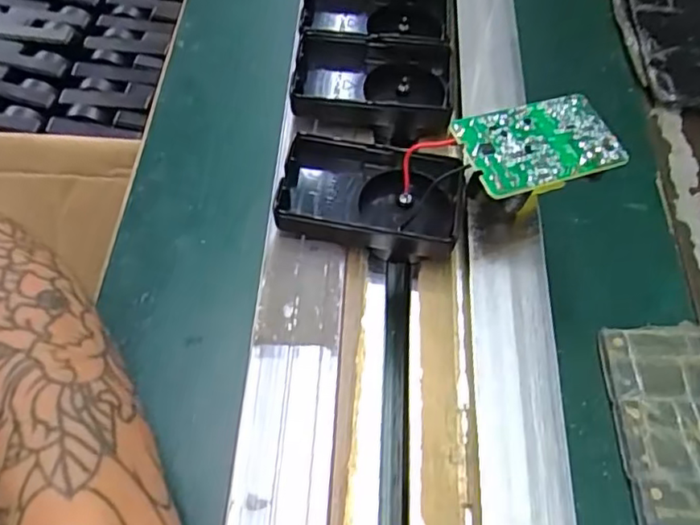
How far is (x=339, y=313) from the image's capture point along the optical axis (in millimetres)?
235

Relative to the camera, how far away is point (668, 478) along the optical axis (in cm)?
25.2

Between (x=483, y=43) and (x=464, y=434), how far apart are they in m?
0.71

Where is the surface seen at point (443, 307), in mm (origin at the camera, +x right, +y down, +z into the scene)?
(36, 17, 235)

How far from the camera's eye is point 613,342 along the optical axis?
0.28 metres

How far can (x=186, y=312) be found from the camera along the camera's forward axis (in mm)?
295

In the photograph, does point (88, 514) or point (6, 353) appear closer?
point (88, 514)

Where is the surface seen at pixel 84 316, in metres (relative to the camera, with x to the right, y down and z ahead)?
(-0.101, 0.021, 0.235)

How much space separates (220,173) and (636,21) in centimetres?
27.7

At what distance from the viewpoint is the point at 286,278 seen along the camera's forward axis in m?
0.24

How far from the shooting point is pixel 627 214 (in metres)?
0.33

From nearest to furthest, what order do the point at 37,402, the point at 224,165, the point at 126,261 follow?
1. the point at 37,402
2. the point at 126,261
3. the point at 224,165

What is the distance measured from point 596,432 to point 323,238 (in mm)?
149

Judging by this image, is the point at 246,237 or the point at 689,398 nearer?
the point at 689,398

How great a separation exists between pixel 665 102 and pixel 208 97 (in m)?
0.27

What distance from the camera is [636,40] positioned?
380 mm

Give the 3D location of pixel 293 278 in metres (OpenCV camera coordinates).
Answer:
(-0.022, 0.006, 0.241)

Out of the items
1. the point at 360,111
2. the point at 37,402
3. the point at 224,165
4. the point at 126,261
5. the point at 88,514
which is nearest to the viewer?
the point at 88,514

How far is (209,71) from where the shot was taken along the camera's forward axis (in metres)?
0.37

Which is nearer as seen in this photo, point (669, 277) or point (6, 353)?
point (6, 353)

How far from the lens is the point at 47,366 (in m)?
0.20

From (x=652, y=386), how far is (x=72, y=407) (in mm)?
235

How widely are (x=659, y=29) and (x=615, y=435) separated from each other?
26.2 centimetres
